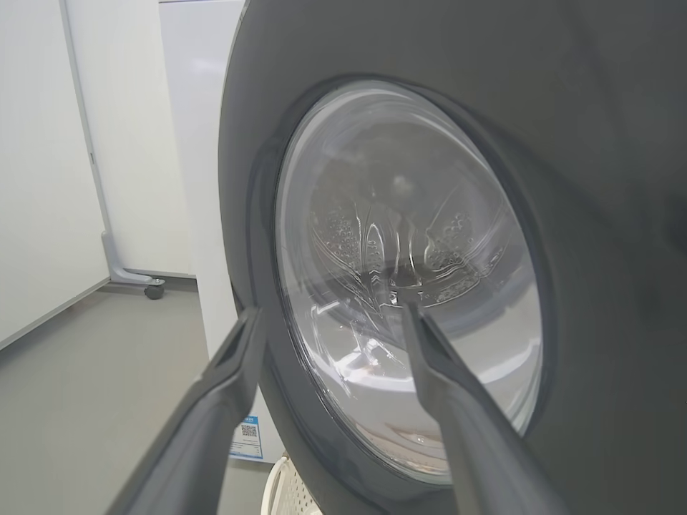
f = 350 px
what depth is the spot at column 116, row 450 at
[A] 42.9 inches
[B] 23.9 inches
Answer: [B] 23.9 inches
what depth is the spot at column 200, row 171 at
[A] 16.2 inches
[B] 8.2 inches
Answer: [A] 16.2 inches
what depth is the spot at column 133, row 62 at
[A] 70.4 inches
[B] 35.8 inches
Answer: [B] 35.8 inches
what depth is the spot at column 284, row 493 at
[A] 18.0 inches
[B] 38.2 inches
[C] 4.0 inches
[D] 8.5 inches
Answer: [A] 18.0 inches
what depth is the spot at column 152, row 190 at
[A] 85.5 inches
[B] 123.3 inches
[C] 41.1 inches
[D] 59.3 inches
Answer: [C] 41.1 inches
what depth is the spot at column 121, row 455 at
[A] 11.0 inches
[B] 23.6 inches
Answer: [B] 23.6 inches
